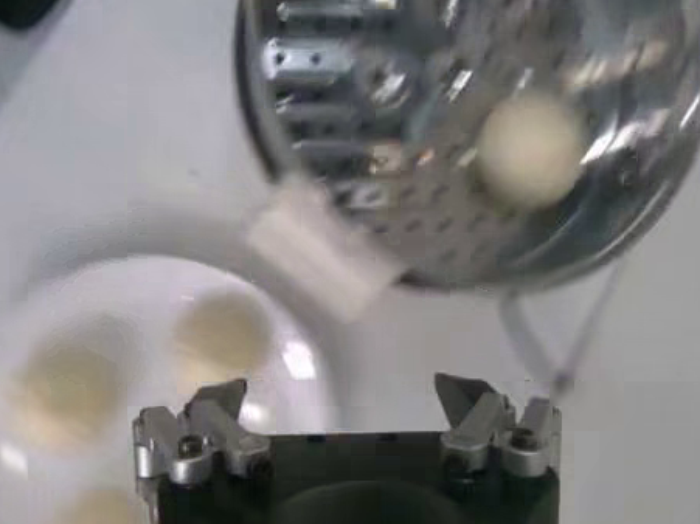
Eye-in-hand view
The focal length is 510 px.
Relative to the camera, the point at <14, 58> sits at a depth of 849mm.
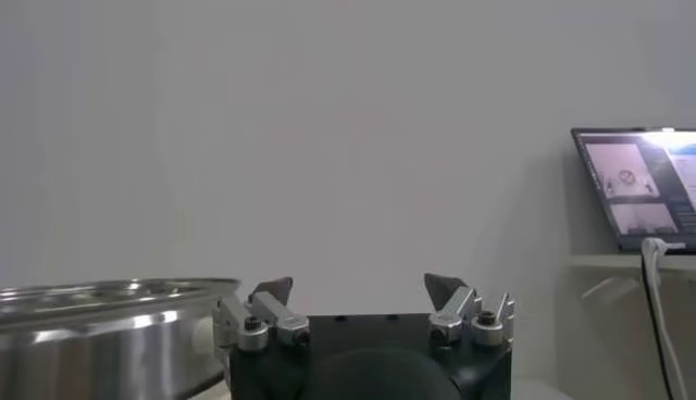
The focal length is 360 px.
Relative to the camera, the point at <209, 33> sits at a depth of 680mm.
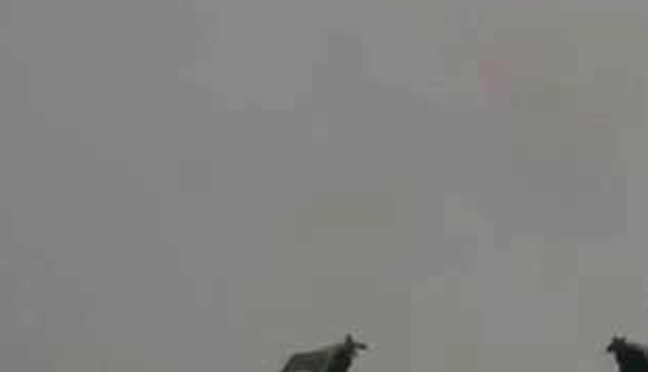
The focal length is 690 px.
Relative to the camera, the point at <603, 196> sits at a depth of 597mm.
